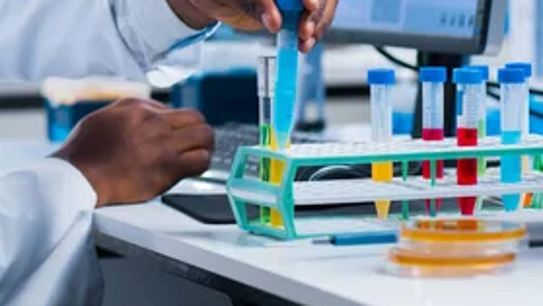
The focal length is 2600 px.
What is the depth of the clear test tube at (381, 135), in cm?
175.2
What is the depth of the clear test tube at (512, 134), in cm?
171.6
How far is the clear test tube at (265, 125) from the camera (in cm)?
171.1
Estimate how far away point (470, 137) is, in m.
1.686
